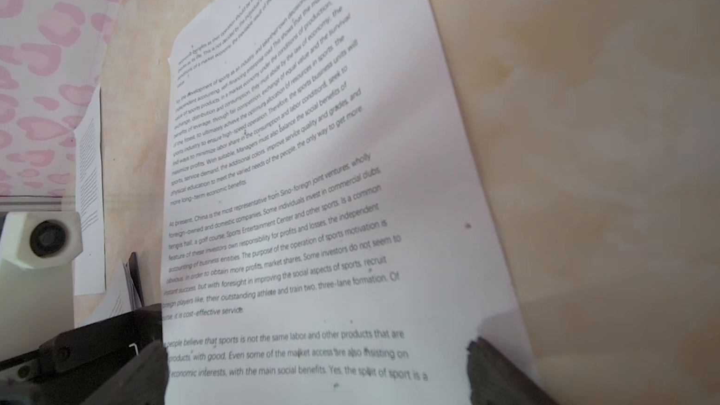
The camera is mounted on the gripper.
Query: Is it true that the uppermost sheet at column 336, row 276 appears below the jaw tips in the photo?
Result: no
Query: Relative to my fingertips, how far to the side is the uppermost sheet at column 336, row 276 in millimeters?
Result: right: 10 mm
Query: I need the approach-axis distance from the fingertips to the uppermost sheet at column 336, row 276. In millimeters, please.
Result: approx. 39 mm
